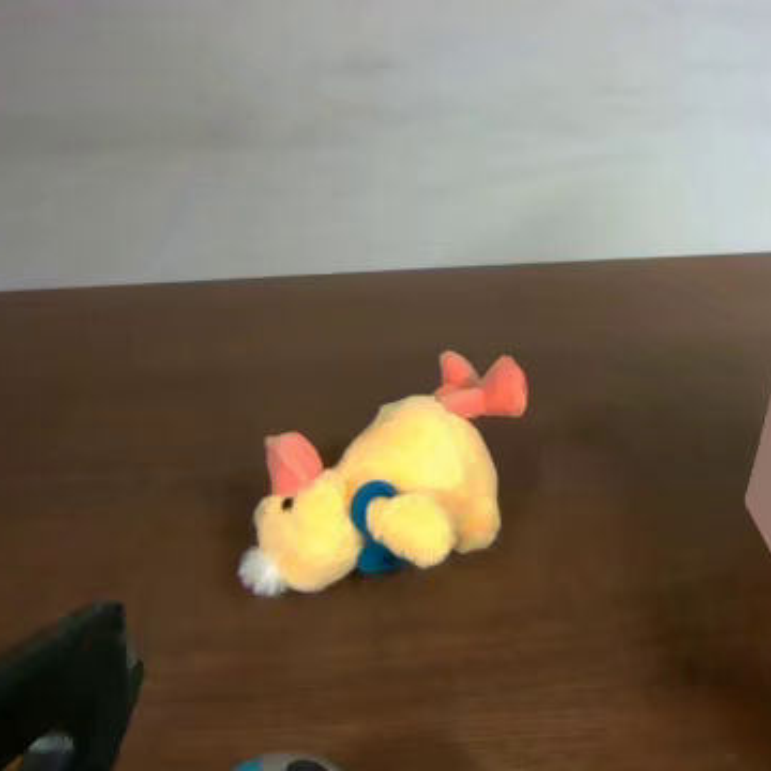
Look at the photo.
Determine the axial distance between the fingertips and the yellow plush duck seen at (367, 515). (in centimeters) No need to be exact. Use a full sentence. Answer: The axial distance from the jaws to the yellow plush duck seen at (367, 515) is 17 centimeters.
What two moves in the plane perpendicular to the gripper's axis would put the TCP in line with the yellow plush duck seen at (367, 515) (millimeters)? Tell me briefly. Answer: Go 45 millimeters to the left and 108 millimeters down.
